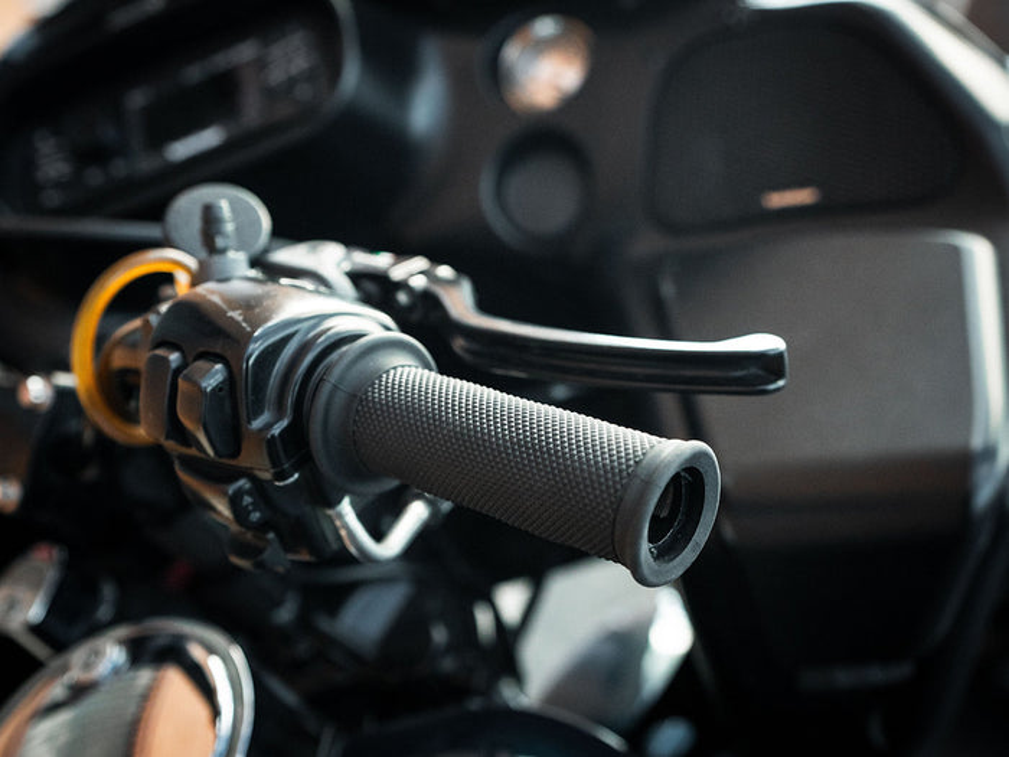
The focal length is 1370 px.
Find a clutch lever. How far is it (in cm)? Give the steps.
Location: (568, 345)
Edge pixels: (343, 267), (780, 388)
Size in the image = sqrt((780 - 343)^2 + (388 - 267)^2) = 453 px
Actual size: about 14.4 cm
Distance = focal length * actual size / size in the image = 1370 * 14.4 / 453 = 43.5 cm
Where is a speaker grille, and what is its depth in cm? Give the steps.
Location: (793, 130)
Edge pixels: (655, 136), (946, 121)
Size in the image = sqrt((946 - 655)^2 + (136 - 121)^2) = 291 px
Actual size: about 14.5 cm
Distance = focal length * actual size / size in the image = 1370 * 14.5 / 291 = 68.3 cm
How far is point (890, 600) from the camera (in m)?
0.64
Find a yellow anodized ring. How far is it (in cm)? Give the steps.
Location: (91, 332)
Edge pixels: (91, 421), (144, 250)
Size in the image = sqrt((144 - 91)^2 + (421 - 250)^2) = 179 px
Actual size: about 6.7 cm
Distance = focal length * actual size / size in the image = 1370 * 6.7 / 179 = 51.3 cm
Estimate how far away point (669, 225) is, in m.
0.72
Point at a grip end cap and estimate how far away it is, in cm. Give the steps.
Location: (668, 511)
Edge pixels: (640, 583), (694, 441)
Size in the image = sqrt((694 - 640)^2 + (583 - 441)^2) = 152 px
Actual size: about 4.1 cm
Distance = focal length * actual size / size in the image = 1370 * 4.1 / 152 = 37.0 cm
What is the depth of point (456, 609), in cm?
75.0
